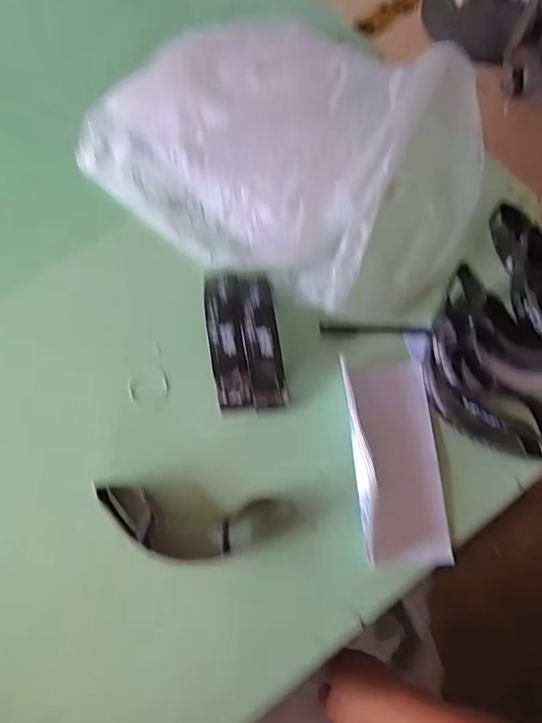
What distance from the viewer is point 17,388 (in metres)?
0.56

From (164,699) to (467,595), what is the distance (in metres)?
0.79

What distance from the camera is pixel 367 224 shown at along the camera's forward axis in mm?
437

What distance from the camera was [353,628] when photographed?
451 millimetres

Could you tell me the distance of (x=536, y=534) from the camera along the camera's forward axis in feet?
3.40

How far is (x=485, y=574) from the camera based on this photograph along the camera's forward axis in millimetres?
1070

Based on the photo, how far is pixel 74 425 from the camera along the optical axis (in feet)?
1.97

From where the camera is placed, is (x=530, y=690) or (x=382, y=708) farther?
(x=530, y=690)

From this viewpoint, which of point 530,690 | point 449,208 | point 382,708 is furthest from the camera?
point 530,690

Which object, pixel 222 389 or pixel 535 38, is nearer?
pixel 222 389

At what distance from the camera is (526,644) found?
1.02 meters

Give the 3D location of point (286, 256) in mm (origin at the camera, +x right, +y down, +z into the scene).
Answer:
(17, -114, 513)

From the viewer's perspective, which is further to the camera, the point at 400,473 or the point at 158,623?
the point at 158,623

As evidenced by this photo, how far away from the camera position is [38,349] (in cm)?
57.7

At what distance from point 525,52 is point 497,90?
126 mm

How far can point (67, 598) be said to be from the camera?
54.8 cm

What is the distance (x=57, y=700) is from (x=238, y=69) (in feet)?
2.37

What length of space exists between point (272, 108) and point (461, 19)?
4.695ft

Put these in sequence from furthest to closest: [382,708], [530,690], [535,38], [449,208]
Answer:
[535,38], [530,690], [449,208], [382,708]

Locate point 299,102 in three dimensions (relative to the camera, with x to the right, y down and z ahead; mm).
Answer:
(31, -280, 514)

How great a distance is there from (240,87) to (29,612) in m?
0.62

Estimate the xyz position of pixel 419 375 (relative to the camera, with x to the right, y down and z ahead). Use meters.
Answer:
(0.161, 0.016, 0.515)

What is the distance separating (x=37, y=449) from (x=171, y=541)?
22.8 centimetres
